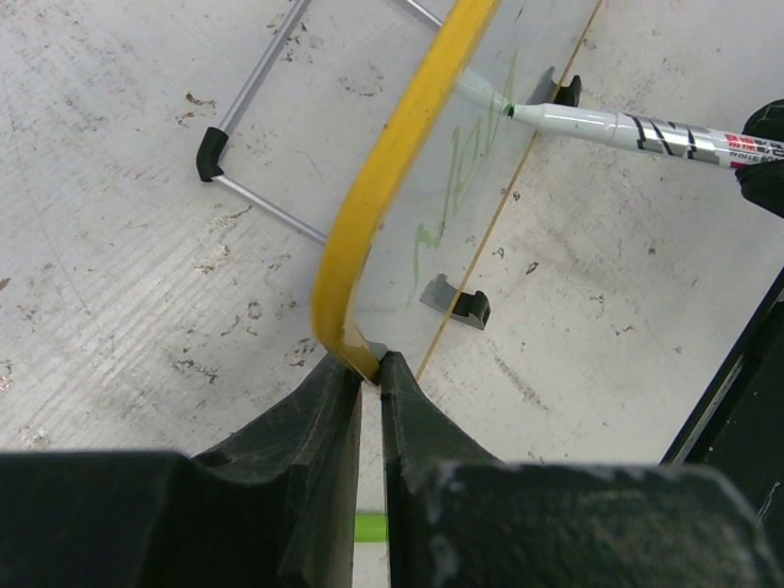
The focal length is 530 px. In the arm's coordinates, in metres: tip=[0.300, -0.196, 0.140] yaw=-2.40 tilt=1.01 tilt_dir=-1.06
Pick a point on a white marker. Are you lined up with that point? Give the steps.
White marker: at (625, 131)
Going straight down, the gripper lands at: (293, 353)
Gap right in the image: about 0.073 m
Gap up in the image: about 0.069 m
Image right, in the arm's axes = (cos(yaw), sin(yaw)) = (cos(-2.40), sin(-2.40)) = (-0.737, -0.675)
Image up, in the arm's axes = (-sin(yaw), cos(yaw)) = (0.675, -0.737)
Move = gap right * image right + gap up * image up = 0.073 * (-0.737, -0.675) + 0.069 * (0.675, -0.737) = (-0.007, -0.100) m
Target = tip + move = (0.300, -0.196) + (-0.007, -0.100) = (0.293, -0.296) m
Length of the move = sqrt((-0.007)^2 + (-0.100)^2) = 0.100 m
Lined up (within 0.02 m)? 0.100 >= 0.02, so no
